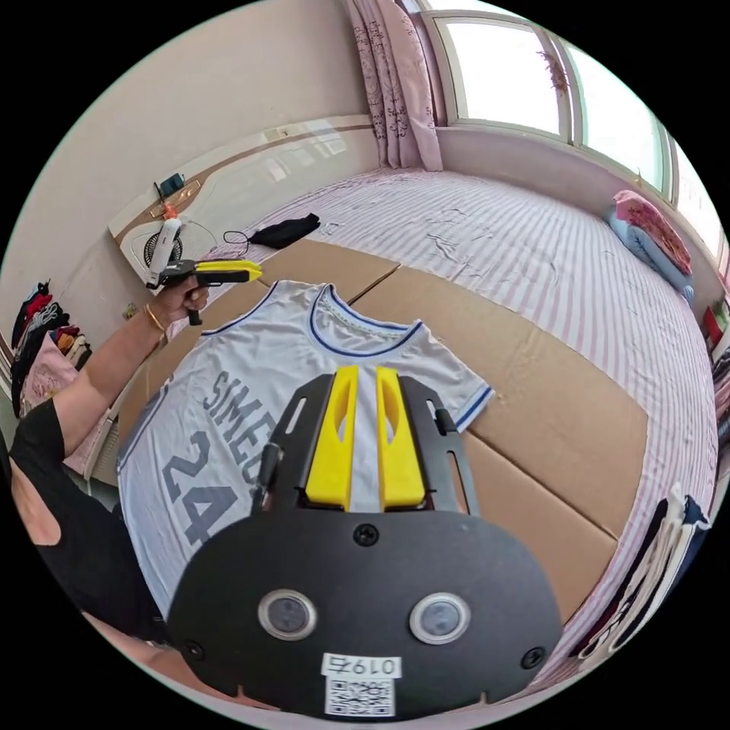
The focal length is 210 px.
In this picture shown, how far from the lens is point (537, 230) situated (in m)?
0.585

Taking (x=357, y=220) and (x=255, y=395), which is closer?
(x=255, y=395)

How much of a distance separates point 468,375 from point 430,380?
0.061 meters

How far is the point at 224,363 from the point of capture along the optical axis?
0.427m

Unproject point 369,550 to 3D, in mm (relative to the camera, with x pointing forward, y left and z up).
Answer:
(41, -1, -43)

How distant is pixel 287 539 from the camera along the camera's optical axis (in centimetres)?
4.2

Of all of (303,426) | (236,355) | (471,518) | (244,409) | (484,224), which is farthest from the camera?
(484,224)

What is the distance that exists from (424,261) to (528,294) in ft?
0.971

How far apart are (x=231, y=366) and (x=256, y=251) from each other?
27.38 inches

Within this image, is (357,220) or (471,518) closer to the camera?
(471,518)

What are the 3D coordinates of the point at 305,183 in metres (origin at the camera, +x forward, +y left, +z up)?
(1.145, 0.435, 1.323)

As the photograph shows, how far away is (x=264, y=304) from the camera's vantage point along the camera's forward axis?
0.514 meters

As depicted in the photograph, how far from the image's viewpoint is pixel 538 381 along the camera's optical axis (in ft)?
0.937

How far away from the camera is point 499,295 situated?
43.2 cm

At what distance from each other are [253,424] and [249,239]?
40.51 inches

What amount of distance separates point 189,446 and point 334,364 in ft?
1.120

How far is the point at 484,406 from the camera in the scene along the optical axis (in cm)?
28.6

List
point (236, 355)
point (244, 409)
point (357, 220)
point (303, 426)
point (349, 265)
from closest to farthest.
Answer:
point (303, 426), point (244, 409), point (236, 355), point (349, 265), point (357, 220)

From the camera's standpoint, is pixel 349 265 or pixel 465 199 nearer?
pixel 349 265

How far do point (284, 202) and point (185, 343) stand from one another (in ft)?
3.949

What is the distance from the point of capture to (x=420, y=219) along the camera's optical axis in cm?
72.2

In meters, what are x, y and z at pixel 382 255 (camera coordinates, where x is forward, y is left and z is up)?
(0.602, -0.047, 0.349)

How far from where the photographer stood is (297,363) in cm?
38.5
